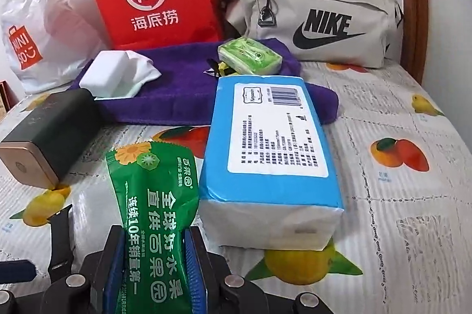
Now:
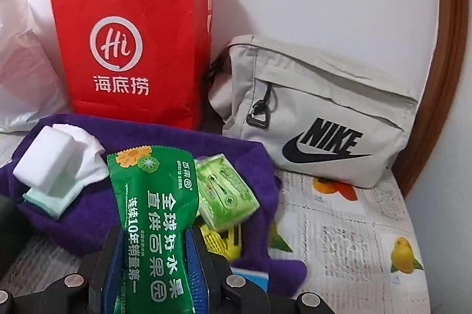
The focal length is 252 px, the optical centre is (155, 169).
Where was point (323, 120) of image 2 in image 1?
[316, 10]
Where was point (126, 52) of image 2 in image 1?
out of view
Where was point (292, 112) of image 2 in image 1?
[291, 9]
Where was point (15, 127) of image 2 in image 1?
[67, 76]
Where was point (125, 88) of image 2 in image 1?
[158, 22]
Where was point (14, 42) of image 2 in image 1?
[58, 7]
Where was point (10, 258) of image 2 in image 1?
[84, 140]
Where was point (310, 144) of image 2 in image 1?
[312, 30]
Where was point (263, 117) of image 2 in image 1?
[270, 18]
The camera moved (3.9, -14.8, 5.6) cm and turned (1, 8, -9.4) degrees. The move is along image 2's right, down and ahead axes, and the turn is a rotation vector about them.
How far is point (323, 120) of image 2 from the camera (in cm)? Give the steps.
In image 1: (316, 10)
Lens distortion: too large to triangulate
Depth by eye ≈ 27.4 cm
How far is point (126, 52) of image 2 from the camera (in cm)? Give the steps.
In image 1: out of view, so can't triangulate
Depth by eye ≈ 32.7 cm
